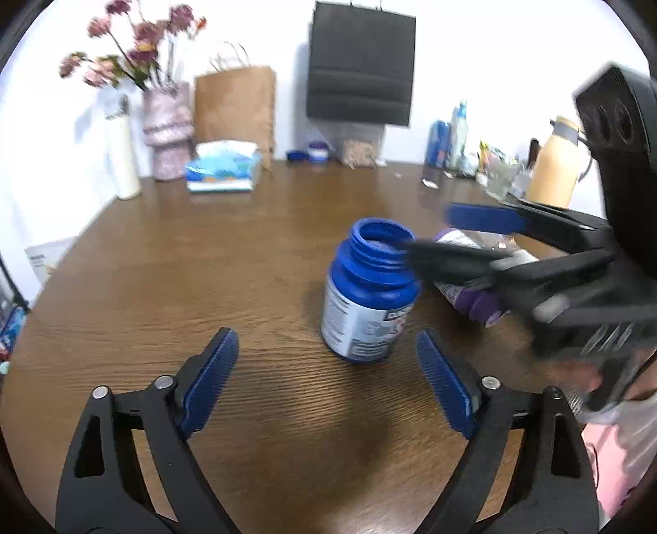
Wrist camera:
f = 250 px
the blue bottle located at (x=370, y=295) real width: 57 mm
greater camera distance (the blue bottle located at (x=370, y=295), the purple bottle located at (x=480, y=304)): The purple bottle
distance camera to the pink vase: 419 mm
